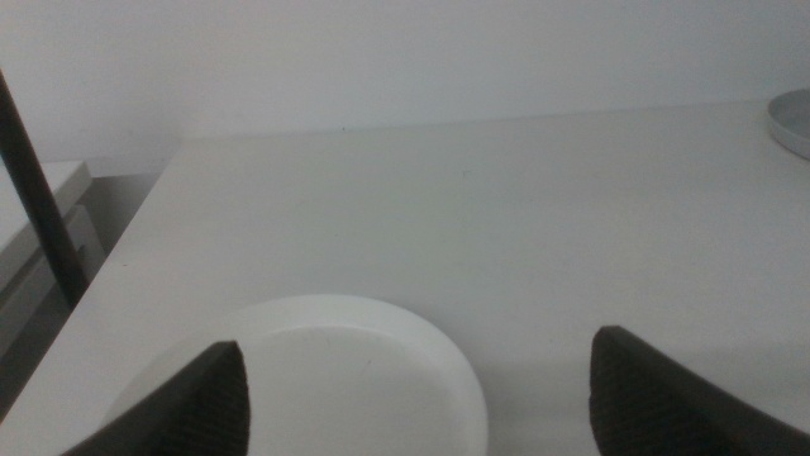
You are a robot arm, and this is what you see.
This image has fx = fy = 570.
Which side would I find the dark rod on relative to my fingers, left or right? Left.
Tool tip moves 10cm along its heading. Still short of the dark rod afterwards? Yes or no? Yes.
